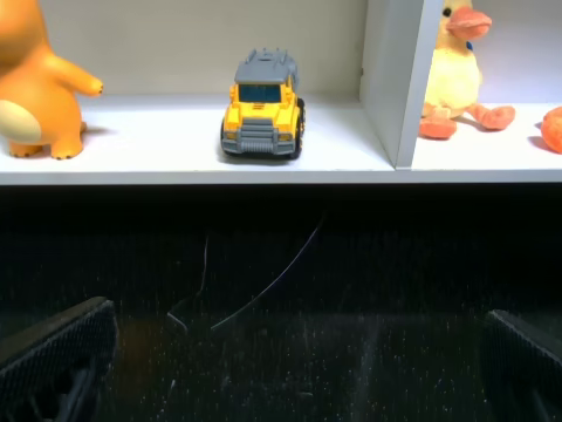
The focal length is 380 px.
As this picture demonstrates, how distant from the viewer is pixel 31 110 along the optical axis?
0.930 feet

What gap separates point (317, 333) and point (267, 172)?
4.96 inches

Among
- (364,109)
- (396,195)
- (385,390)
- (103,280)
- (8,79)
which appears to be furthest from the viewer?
(396,195)

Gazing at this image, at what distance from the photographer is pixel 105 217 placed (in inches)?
16.01

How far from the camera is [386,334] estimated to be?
0.907 feet

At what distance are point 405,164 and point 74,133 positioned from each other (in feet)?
0.89

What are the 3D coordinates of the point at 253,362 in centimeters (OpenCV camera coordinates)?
(-1.9, 10.3, 25.8)

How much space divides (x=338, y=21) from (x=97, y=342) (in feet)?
1.35

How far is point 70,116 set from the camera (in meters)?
0.31

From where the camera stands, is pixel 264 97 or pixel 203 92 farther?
pixel 203 92

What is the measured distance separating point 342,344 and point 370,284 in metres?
0.07

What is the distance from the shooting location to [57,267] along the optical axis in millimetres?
341

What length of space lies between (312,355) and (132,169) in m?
0.20

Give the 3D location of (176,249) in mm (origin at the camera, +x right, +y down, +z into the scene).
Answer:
(-100, 36, 362)

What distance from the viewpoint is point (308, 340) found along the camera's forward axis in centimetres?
27.3

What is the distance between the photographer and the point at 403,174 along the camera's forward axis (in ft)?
0.96

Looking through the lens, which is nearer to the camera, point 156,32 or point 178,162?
point 178,162

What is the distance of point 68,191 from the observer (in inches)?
17.59

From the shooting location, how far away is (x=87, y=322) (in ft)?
0.28

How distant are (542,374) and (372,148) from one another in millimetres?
267

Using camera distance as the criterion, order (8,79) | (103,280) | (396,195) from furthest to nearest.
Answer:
(396,195) → (103,280) → (8,79)

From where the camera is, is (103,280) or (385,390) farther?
(103,280)

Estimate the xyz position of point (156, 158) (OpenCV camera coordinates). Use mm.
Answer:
(-103, -43, 312)
